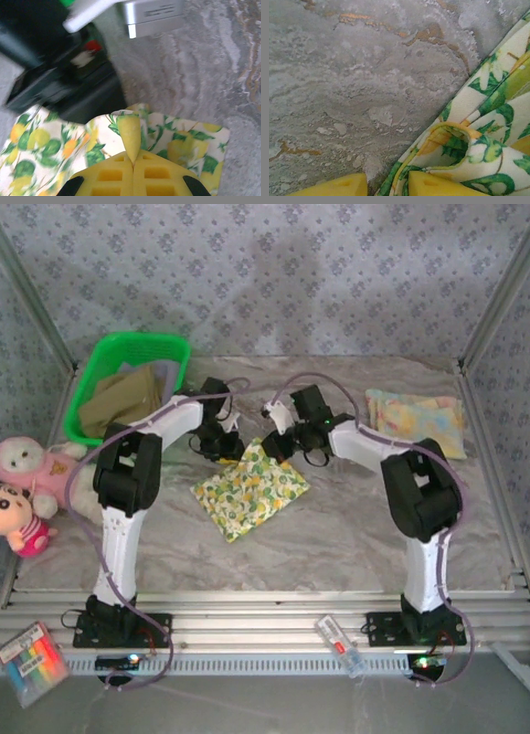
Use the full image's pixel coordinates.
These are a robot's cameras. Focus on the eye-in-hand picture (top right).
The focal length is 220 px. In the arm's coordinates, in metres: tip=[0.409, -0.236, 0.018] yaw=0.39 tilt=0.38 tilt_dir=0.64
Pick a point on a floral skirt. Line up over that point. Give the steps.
Floral skirt: at (505, 134)
Where the gripper would land: (386, 183)
Offset right in the image ≈ 0.051 m
Offset up in the image ≈ 0.018 m
Image right, in the arm's axes = (cos(yaw), sin(yaw)) = (cos(0.39), sin(0.39)) = (0.925, 0.380)
Image up, in the arm's axes = (-sin(yaw), cos(yaw)) = (-0.380, 0.925)
Move = offset right × image right + offset up × image up = 0.051 × (0.925, 0.380) + 0.018 × (-0.380, 0.925) = (0.040, 0.036) m
Target = tip + move = (0.409, -0.236) + (0.040, 0.036) = (0.449, -0.200) m
Distance to move = √(0.040² + 0.036²) = 0.054 m
Already lined up (within 0.02 m)? 0.054 ≥ 0.02, so no
